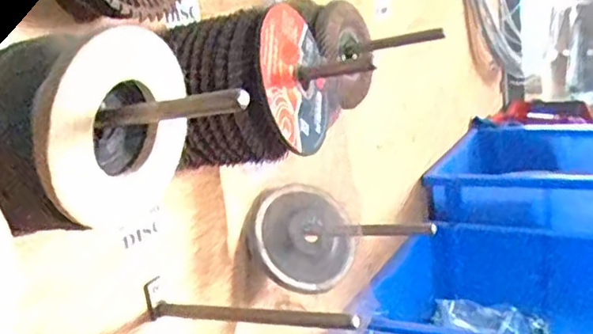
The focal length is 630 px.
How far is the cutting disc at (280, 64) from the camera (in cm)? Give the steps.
Endpoints: (271, 5), (313, 154)
Actual size ≈ 10.3 cm
Size in pixels = √((313 - 271)² + (154 - 5)²) = 155 px
Distance = focal length · actual size / size in pixels = 630 · 10.3 / 155 = 41.9 cm
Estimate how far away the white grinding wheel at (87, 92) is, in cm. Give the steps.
Endpoints: (115, 26), (115, 227)
Actual size ≈ 9.8 cm
Size in pixels = 227 - 26 = 201 px
Distance = focal length · actual size / size in pixels = 630 · 9.8 / 201 = 30.7 cm
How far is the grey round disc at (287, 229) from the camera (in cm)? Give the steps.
Endpoints: (302, 184), (302, 293)
Actual size ≈ 9.5 cm
Size in pixels = 293 - 184 = 109 px
Distance = focal length · actual size / size in pixels = 630 · 9.5 / 109 = 54.9 cm
